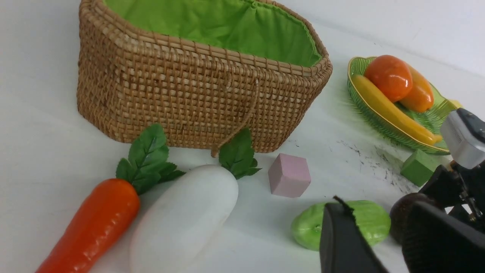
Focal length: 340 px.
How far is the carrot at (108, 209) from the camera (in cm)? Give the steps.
Actual size ≈ 4.1 cm
Edges: (91, 192), (127, 228)
Size in the image = sqrt((127 - 91)^2 + (228 - 192)^2) = 51 px
Depth = focal length * actual size / size in the image = 340 * 4.1 / 51 = 27.3 cm
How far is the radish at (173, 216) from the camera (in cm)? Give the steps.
Actual size ≈ 5.5 cm
Edges: (156, 201), (206, 244)
Size in the image = sqrt((206 - 156)^2 + (244 - 201)^2) = 66 px
Depth = focal length * actual size / size in the image = 340 * 5.5 / 66 = 28.3 cm
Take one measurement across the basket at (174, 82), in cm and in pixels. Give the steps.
Actual size ≈ 26.0 cm
Edges: (78, 77), (328, 79)
Size in the image = sqrt((328 - 78)^2 + (79 - 77)^2) = 250 px
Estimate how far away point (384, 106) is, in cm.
54.0
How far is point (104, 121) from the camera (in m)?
0.345
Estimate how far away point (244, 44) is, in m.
0.456
